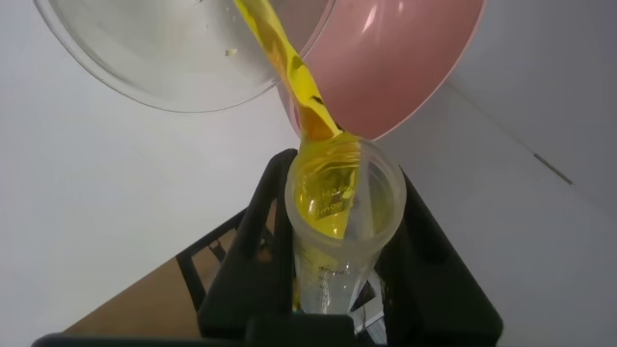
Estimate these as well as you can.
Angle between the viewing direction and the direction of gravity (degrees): 62
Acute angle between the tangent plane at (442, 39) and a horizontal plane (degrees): 64
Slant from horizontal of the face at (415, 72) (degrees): 63
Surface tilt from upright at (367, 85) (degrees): 24
